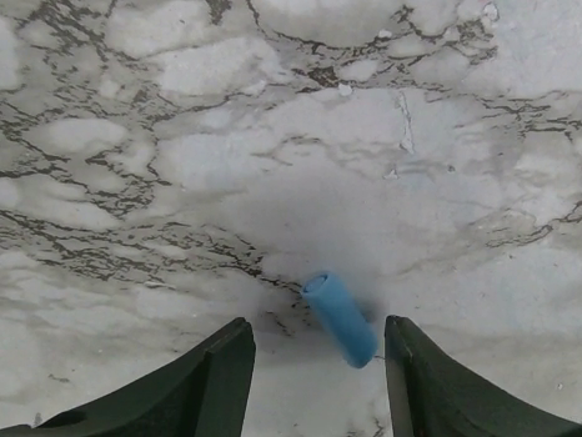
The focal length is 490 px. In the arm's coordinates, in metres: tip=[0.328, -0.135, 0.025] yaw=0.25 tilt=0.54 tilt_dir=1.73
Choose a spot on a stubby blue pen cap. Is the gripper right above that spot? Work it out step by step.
Stubby blue pen cap: pixel (341, 320)
Where the gripper would land: (317, 322)
Offset right in the image: about 0.008 m
Offset up in the image: about 0.001 m
Image right, in the arm's axes = (cos(yaw), sin(yaw)) = (cos(0.25), sin(0.25)) = (0.969, 0.247)
Image up, in the arm's axes = (-sin(yaw), cos(yaw)) = (-0.247, 0.969)
Move = offset right * image right + offset up * image up = 0.008 * (0.969, 0.247) + 0.001 * (-0.247, 0.969) = (0.008, 0.003) m
Goal = tip + move = (0.328, -0.135) + (0.008, 0.003) = (0.336, -0.132) m
Distance to move = sqrt(0.008^2 + 0.003^2) = 0.009 m
Lined up (within 0.02 m)? 0.009 < 0.02, so yes
